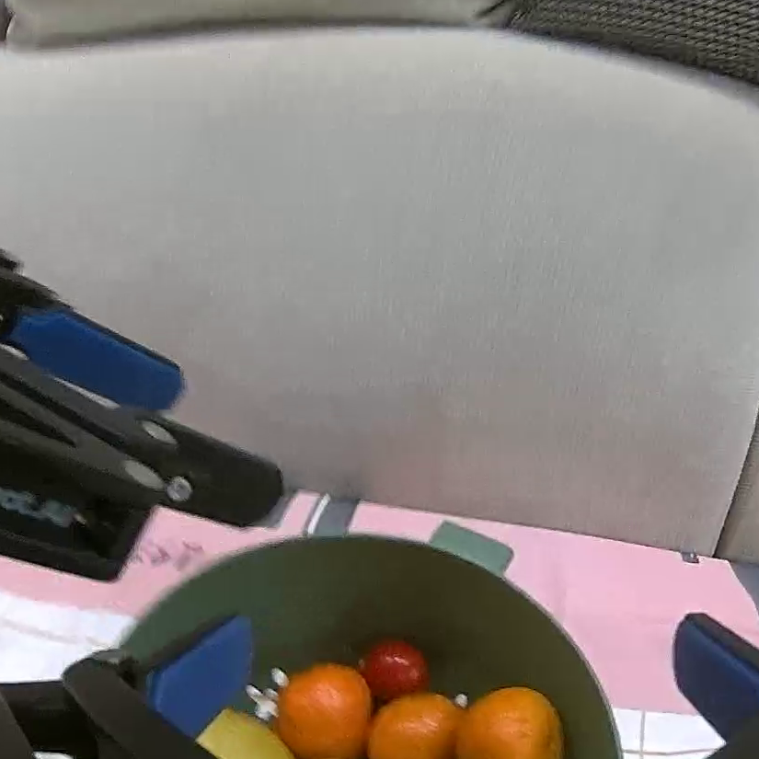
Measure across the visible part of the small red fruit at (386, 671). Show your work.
Real size: about 2.6 cm
Opposite edges: (364, 679), (424, 659)
Size in pixels = sqrt((424 - 364)^2 + (679 - 659)^2) = 63 px
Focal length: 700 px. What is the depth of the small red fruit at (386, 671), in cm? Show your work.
Distance from the camera = focal length * real size / size in pixels = 700 * 2.6 / 63 = 28.9 cm
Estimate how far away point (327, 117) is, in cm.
35.4
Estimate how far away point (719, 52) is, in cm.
35.0
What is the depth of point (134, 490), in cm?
9.4
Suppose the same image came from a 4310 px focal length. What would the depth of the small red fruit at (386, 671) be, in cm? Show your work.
Distance from the camera = focal length * real size / size in pixels = 4310 * 2.6 / 63 = 177.9 cm
